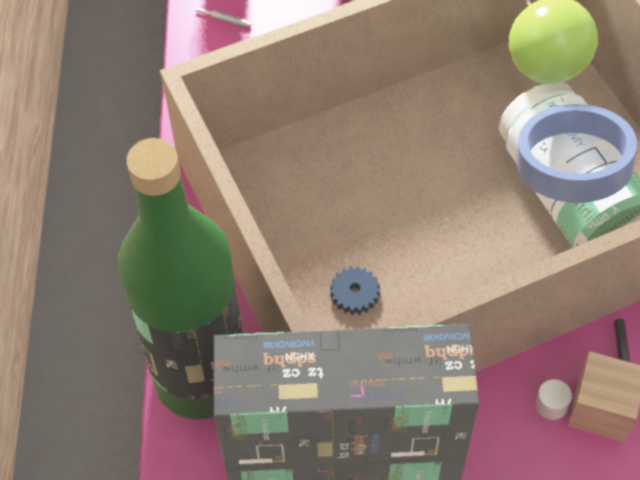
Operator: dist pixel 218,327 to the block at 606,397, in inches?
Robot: 11.8 inches
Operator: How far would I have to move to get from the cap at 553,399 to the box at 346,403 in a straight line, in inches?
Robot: 9.9 inches
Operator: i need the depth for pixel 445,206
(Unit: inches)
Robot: 42.0 inches
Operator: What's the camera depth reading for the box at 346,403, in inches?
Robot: 30.1 inches
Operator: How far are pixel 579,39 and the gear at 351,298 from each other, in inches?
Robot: 11.0 inches
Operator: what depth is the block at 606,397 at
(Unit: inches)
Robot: 36.5 inches
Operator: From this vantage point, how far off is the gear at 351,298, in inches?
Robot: 39.8 inches
